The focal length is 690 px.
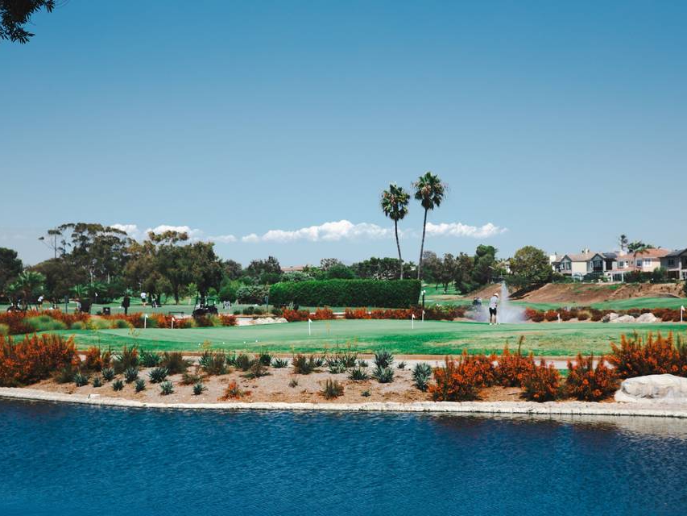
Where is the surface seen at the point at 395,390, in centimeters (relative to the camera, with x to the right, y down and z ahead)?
(150, 381, 1990)

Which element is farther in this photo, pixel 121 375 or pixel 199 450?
pixel 121 375

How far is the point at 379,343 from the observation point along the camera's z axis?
2996cm

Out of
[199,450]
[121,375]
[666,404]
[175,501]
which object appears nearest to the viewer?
[175,501]

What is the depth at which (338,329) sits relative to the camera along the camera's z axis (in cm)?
3975

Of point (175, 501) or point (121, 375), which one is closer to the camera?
point (175, 501)

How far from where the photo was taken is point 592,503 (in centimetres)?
1139

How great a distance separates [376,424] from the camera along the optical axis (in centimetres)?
1695

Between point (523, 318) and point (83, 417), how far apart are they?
1461 inches

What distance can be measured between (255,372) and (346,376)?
291cm

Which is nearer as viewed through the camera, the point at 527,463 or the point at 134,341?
the point at 527,463

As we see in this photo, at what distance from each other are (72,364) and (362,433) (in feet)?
39.8

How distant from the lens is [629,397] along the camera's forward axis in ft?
59.9

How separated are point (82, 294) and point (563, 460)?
7152 cm

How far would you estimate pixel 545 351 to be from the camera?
2556 centimetres

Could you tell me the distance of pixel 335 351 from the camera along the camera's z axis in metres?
26.8

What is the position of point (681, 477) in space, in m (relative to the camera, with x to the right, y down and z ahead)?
(6.09, 3.95, 12.46)

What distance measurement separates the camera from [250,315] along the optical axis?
54.0 meters

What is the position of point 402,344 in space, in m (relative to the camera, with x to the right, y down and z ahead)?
(2.47, 3.64, 29.09)

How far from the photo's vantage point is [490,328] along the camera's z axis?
34947 mm

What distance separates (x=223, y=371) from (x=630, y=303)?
176ft

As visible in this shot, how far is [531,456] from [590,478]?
1.48 metres

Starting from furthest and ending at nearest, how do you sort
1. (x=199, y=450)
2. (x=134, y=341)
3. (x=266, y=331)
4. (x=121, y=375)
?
(x=266, y=331)
(x=134, y=341)
(x=121, y=375)
(x=199, y=450)
